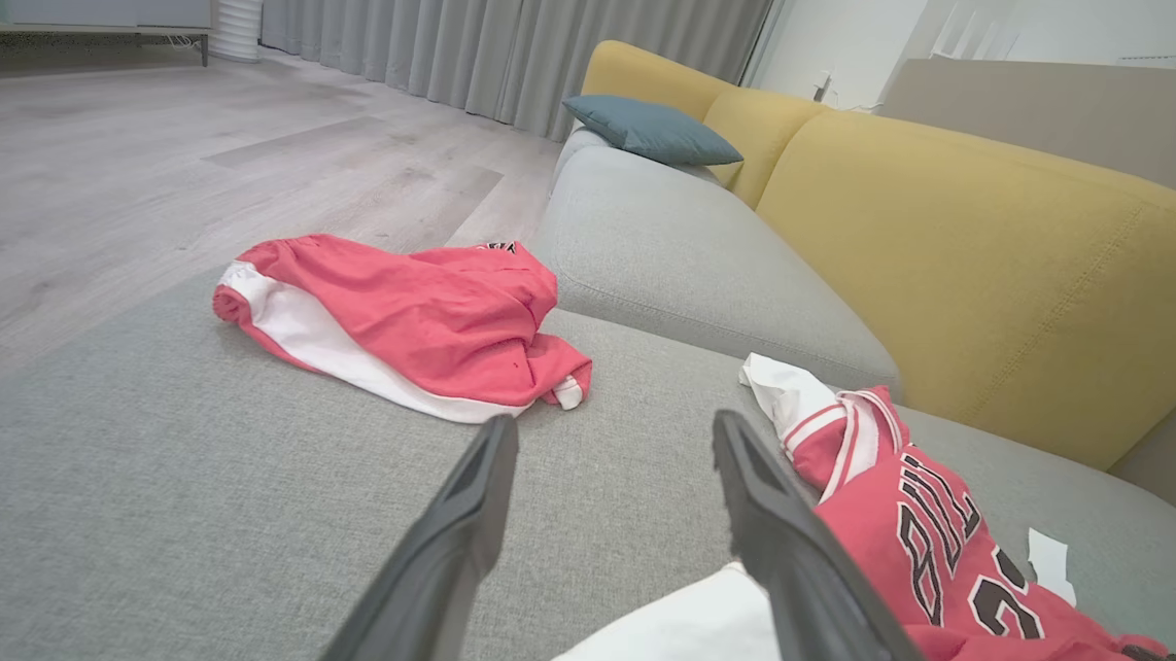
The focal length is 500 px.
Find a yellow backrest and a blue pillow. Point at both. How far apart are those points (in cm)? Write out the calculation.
Yellow backrest: pixel (1048, 286), depth ~ 60.2 cm
Blue pillow: pixel (641, 127), depth ~ 154.6 cm
Offset across the image ~ 81.3 cm
Depth offset = 154.6 - 60.2 = 94.4 cm
Straight-line distance = sqrt(offset across the image**2 + depth offset**2) = sqrt(81.3**2 + 94.4**2) = 124.6 cm
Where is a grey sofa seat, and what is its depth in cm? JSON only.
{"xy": [673, 266], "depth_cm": 68.8}
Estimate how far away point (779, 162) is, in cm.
150.6
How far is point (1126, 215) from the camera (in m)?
0.558
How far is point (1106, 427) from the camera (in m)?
0.664
